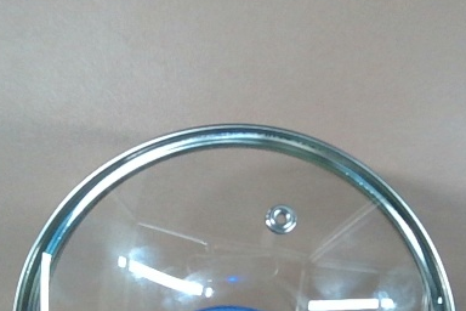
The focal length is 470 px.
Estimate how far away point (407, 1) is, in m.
0.317
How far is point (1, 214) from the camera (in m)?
0.341
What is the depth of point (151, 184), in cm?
32.0
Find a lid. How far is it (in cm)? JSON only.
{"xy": [237, 218], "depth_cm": 32.3}
